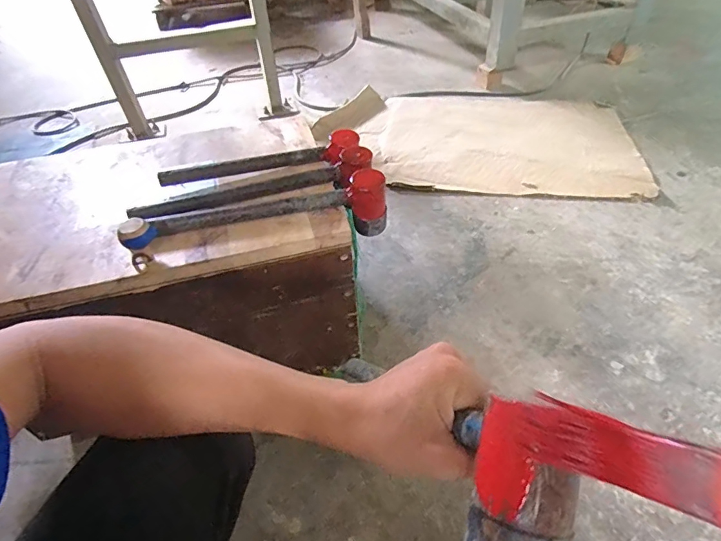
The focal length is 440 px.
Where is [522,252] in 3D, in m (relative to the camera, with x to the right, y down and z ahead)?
(0.359, -0.039, 0.975)

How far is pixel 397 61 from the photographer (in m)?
1.741

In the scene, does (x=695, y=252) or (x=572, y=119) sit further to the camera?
(x=572, y=119)

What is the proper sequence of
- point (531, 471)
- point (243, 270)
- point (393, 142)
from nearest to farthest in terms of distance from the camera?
point (531, 471) → point (243, 270) → point (393, 142)

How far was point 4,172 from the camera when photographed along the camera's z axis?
2.318 ft

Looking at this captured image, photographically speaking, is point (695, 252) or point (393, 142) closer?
point (695, 252)

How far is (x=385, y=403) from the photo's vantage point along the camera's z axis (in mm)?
261

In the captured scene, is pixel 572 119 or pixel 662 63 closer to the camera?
pixel 572 119

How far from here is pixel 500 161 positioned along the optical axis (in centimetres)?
121.1

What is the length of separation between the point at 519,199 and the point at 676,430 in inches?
24.20

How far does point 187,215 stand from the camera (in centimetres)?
56.0

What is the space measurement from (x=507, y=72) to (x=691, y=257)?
3.108 feet

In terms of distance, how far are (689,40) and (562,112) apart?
37.23 inches

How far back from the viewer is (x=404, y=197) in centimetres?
114.0

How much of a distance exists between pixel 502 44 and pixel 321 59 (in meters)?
0.768

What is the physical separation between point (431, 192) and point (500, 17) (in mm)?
728

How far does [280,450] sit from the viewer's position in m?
0.686

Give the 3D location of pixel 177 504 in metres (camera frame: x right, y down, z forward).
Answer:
(-0.141, 0.180, 0.340)

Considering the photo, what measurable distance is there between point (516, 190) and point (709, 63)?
3.994ft

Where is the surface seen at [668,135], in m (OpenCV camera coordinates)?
(0.902, -0.396, 1.292)

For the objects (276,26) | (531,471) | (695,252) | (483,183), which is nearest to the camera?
(531,471)

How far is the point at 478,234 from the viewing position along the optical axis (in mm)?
1020

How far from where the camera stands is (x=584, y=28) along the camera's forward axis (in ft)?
5.366
